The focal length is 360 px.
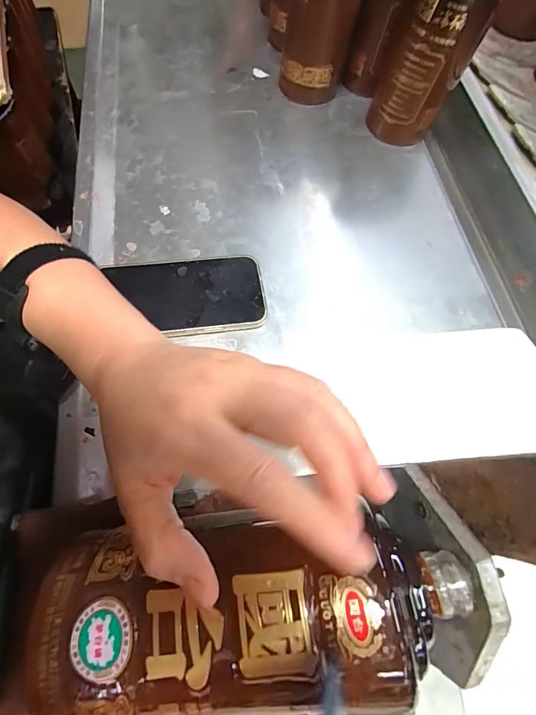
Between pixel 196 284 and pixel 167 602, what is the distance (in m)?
0.244

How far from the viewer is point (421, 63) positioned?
1.153ft

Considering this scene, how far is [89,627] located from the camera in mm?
162

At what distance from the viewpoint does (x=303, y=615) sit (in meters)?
0.154

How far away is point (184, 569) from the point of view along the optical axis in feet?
0.492

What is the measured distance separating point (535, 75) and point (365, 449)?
0.593 meters

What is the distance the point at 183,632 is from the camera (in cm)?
15.8

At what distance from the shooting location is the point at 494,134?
15.84 inches

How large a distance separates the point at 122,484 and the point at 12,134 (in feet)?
1.396

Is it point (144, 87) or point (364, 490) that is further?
point (144, 87)

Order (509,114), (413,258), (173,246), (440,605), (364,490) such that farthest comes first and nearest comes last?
1. (509,114)
2. (413,258)
3. (173,246)
4. (440,605)
5. (364,490)

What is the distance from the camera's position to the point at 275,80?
45.3cm

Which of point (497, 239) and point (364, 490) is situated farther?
point (497, 239)

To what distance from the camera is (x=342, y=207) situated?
16.02 inches

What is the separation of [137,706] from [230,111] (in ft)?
1.764

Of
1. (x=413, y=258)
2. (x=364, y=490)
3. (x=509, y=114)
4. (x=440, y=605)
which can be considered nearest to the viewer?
(x=364, y=490)

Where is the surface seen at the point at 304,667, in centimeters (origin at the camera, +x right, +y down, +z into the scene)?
(1.3, 11.4, 15.1)

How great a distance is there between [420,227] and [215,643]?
0.402 m

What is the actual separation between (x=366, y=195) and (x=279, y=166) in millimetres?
107

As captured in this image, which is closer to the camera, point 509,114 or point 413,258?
point 413,258

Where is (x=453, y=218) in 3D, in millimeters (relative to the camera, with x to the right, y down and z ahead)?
(210, -164, 412)

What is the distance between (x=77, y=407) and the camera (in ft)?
0.951

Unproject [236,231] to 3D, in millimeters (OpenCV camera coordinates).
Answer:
(-34, -136, 368)
